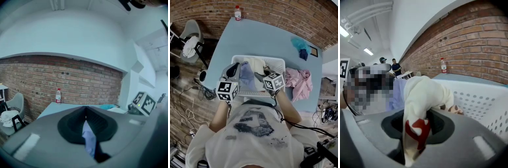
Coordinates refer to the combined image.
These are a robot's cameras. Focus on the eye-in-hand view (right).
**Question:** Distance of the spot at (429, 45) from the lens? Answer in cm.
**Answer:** around 63.5 centimeters

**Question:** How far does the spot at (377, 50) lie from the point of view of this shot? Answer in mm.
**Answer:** around 2363 millimeters

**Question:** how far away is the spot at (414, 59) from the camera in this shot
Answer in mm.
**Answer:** around 1187 millimeters

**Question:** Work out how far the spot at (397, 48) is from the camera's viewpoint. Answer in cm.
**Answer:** around 142.8 centimeters

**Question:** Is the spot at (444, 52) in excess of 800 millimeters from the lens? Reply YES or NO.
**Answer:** NO

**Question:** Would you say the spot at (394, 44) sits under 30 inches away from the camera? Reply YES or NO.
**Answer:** NO

